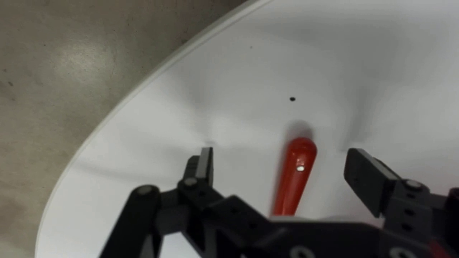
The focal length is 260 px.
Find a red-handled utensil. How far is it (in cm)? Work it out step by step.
Position in the image: (295, 184)
Edge pixels: (280, 174), (307, 180)
Size in the image = sqrt((307 - 280)^2 + (180 - 174)^2) = 28 px
Physical size: about 1.7 cm
Distance = focal length * physical size / size in the image = 260 * 1.7 / 28 = 15.8 cm
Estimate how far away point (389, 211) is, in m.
0.094
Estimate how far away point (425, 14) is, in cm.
12.1
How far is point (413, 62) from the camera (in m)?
0.133
